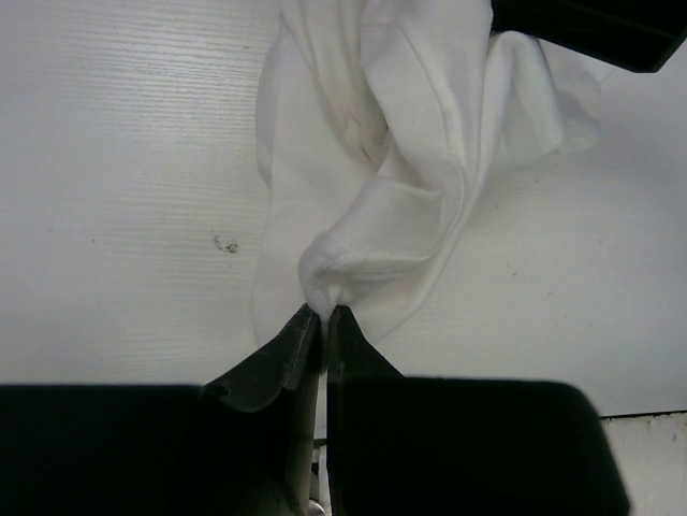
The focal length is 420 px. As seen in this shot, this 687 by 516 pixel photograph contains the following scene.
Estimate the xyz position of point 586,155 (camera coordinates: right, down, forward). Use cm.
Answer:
(19.1, -8.5, 32.2)

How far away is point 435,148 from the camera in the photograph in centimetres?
16.9

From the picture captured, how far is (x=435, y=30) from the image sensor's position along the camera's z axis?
165 millimetres

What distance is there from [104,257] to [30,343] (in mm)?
71

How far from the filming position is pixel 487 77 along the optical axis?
17.4cm

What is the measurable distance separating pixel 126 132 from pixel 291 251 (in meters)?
0.132

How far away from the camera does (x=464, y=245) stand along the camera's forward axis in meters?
0.310

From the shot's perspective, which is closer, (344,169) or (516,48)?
(516,48)

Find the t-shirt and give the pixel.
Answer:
[376, 161]

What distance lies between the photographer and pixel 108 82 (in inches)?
10.00

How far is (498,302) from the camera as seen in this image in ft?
1.053

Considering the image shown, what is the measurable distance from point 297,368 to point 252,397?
0.024m

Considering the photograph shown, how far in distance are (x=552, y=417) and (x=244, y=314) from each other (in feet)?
0.874

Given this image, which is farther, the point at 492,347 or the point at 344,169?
the point at 492,347

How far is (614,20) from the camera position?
162mm

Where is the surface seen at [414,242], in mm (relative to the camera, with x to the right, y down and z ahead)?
(28, -8, 154)

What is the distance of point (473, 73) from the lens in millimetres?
167
